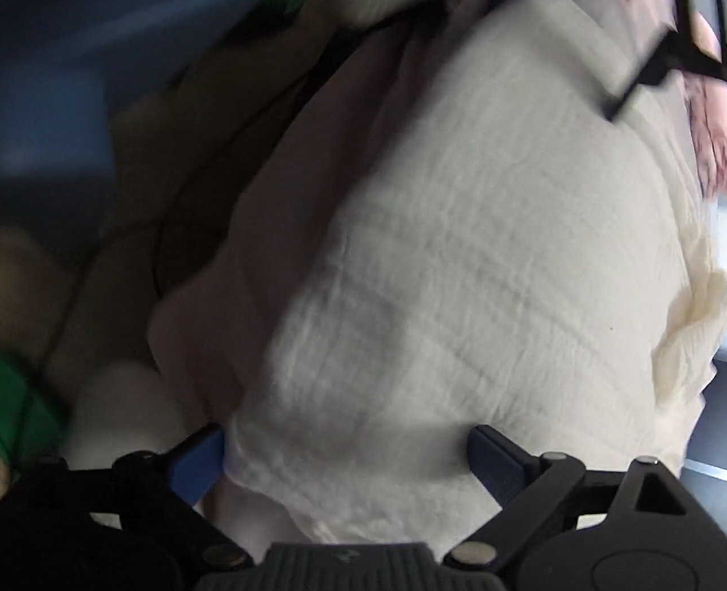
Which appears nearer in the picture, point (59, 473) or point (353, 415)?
point (59, 473)

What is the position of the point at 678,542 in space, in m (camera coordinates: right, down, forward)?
(0.052, 0.039, 0.046)

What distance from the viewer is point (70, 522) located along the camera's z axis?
0.05 m

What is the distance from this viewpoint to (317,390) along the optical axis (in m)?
0.14

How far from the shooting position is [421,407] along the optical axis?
0.14 meters

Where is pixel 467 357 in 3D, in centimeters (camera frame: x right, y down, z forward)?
(3.7, 2.1, 14.5)

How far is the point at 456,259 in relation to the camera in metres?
0.15

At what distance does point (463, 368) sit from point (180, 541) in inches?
4.39

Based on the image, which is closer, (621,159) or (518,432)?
(518,432)

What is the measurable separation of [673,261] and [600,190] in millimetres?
115

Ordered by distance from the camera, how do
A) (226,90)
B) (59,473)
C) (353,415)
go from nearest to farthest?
(59,473) → (353,415) → (226,90)

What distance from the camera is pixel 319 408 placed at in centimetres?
13.7

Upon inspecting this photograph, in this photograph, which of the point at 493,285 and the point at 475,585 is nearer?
the point at 475,585

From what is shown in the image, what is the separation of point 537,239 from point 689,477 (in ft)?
8.45

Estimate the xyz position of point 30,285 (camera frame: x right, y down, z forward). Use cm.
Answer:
(-48.0, -2.5, 47.3)

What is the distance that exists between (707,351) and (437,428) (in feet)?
0.86

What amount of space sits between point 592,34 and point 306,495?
0.29 m

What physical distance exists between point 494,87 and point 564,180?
0.05m

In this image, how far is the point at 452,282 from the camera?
146 mm

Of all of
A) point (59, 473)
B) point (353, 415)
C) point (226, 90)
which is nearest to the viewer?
point (59, 473)

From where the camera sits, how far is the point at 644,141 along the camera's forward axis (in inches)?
7.95

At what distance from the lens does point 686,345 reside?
234mm

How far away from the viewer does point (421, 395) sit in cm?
13.9
